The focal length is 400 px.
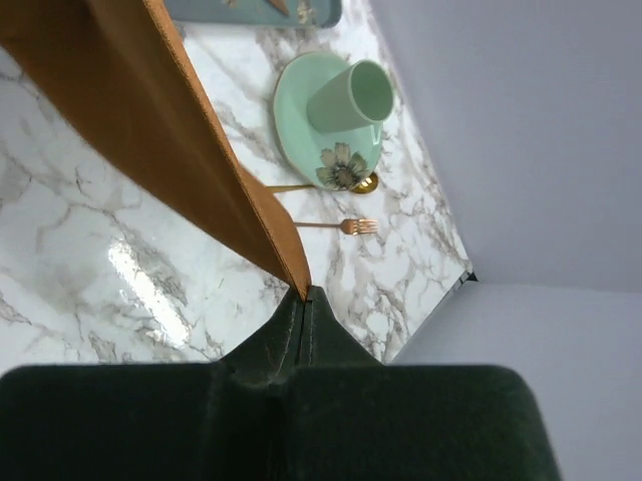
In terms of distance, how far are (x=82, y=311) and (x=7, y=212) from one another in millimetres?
114

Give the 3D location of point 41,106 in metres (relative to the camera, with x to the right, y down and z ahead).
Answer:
(-0.273, -0.132, 0.377)

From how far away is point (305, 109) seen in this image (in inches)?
21.77

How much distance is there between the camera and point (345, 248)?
0.604 metres

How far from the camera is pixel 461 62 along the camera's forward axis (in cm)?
59.5

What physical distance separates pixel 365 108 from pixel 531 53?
23.5 cm

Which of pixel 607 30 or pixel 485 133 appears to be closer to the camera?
pixel 607 30

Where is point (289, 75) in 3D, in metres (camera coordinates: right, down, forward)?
(-0.046, -0.224, 0.527)

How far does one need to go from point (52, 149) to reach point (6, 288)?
0.138 meters

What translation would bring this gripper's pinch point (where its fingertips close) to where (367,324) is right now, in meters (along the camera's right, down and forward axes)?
(0.076, 0.111, 0.480)

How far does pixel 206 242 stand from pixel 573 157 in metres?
0.519

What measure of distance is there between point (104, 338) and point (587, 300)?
2.273 feet

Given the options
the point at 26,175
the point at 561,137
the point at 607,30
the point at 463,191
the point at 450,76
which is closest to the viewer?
the point at 26,175

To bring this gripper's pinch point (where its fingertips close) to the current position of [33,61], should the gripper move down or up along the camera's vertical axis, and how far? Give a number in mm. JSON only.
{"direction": "up", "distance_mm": 179}

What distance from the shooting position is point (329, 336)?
9.4 cm

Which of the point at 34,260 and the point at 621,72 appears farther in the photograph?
the point at 621,72

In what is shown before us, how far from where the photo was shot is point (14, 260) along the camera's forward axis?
1.192 ft

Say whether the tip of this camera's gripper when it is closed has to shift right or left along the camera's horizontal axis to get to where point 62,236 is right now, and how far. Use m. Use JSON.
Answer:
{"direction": "left", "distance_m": 0.252}

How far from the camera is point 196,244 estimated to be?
18.34 inches

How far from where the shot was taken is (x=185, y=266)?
0.458 metres

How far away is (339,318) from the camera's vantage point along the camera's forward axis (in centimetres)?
59.5

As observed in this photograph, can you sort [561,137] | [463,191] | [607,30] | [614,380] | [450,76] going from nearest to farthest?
[607,30] → [614,380] → [561,137] → [450,76] → [463,191]

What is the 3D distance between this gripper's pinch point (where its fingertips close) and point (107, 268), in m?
0.341

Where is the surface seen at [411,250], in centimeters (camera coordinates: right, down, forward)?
(15.5, 1.3, 69.5)

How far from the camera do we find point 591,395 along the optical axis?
1.605ft

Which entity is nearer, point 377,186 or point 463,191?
point 377,186

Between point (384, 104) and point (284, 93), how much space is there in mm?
134
